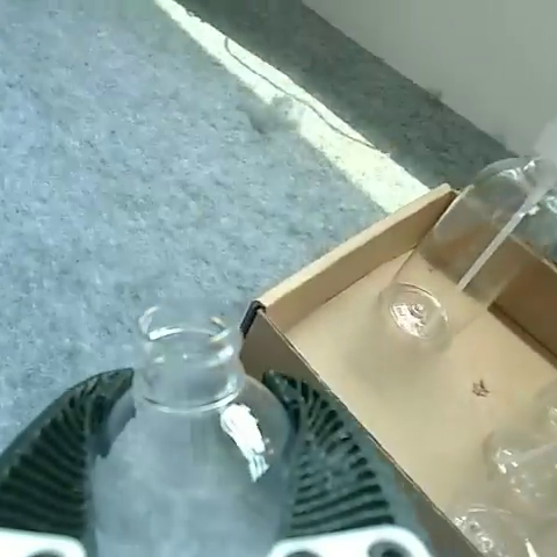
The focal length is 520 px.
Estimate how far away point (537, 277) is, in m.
0.267
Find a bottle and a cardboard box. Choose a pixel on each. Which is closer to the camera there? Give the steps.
Bottle: at (192, 469), depth ≈ 10.1 cm
Cardboard box: at (429, 414), depth ≈ 23.3 cm
Comparison: 10.1 < 23.3
Closer to the camera: bottle
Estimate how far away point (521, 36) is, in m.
0.370
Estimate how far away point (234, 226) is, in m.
0.281
